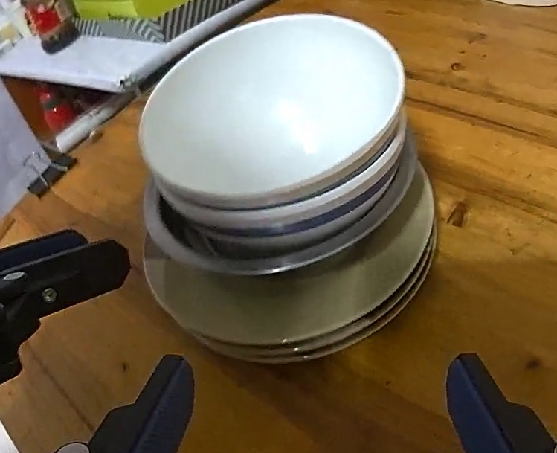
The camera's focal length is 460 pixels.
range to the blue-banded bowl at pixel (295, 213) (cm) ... 15.7
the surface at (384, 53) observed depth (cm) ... 17.9
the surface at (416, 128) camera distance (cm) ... 30.1
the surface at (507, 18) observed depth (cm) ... 39.3
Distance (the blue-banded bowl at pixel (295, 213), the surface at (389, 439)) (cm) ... 10.2
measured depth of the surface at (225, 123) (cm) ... 21.5
